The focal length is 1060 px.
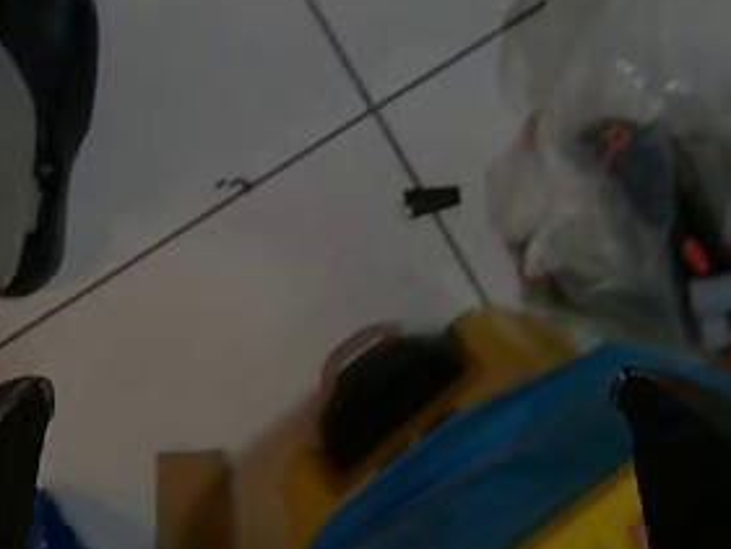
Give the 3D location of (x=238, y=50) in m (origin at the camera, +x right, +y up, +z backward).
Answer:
(-0.075, 0.131, -0.607)

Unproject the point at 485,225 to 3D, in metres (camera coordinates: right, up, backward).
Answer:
(0.071, 0.030, -0.648)

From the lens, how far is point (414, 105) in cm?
62.6

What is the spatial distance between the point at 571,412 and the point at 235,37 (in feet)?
0.955

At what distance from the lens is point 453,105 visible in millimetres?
628

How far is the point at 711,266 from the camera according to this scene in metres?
0.614

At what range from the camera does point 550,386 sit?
18.88 inches

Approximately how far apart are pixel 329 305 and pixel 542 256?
0.131 meters

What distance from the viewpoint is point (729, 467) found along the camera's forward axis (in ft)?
0.317

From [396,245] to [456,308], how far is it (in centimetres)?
5.5

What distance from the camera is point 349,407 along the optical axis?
64.2cm

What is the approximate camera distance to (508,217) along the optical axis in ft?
2.116

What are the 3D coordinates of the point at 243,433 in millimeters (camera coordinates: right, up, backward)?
(-78, -99, -663)

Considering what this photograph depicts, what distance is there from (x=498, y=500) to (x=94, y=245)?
29.7 cm

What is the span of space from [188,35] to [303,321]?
0.612ft

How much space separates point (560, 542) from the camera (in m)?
0.419

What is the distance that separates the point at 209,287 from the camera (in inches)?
25.13

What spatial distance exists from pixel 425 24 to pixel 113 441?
317 mm
